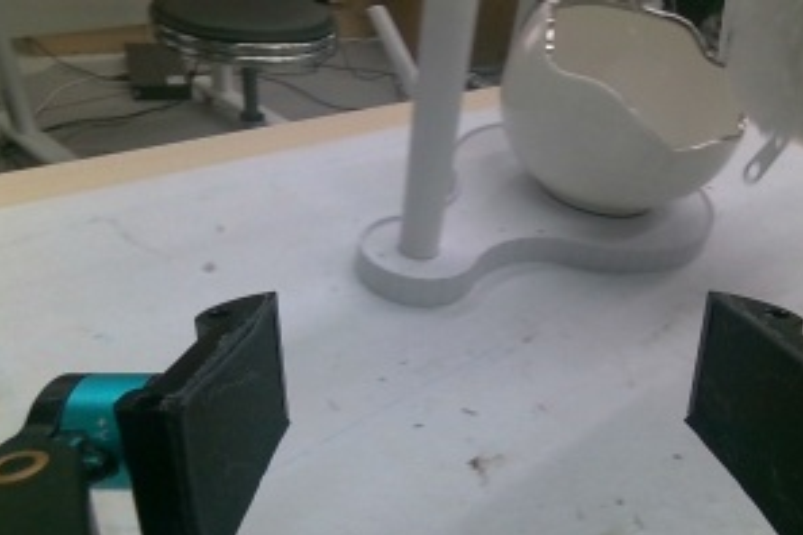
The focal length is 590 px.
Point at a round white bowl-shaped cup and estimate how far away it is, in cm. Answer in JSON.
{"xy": [623, 120], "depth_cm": 27.4}
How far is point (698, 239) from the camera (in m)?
0.334
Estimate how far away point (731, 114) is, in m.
0.318
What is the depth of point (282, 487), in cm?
19.1
